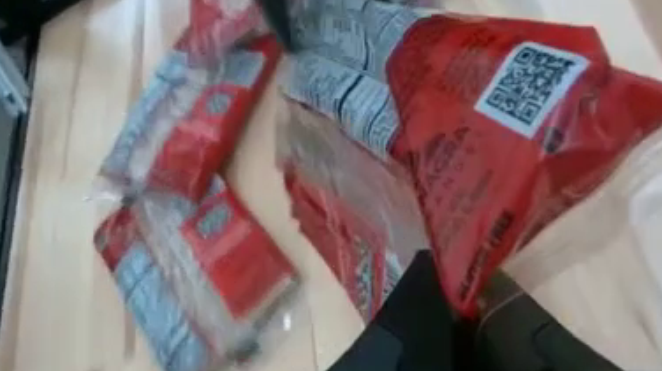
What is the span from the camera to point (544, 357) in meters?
0.064

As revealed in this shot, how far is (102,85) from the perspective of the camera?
513mm

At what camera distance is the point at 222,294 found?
13.56 inches

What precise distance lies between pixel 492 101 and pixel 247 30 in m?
0.344

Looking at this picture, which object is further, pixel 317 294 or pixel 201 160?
pixel 201 160

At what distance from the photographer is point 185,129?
16.12 inches

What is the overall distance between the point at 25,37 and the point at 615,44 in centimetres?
56.3

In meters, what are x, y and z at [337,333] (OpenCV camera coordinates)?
(0.004, 0.080, 0.309)

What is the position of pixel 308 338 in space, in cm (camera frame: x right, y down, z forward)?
(-1.1, 8.4, 31.5)

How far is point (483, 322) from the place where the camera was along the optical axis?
7.5 centimetres

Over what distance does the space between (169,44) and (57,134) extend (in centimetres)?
13.3

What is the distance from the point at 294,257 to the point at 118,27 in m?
0.317

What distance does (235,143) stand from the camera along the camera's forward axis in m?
0.404

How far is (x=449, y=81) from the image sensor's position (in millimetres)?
105

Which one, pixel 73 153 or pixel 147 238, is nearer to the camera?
pixel 147 238

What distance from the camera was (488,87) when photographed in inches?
3.82

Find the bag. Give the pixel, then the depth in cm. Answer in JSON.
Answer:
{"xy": [462, 250], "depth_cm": 8.8}

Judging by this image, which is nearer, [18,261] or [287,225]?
[287,225]
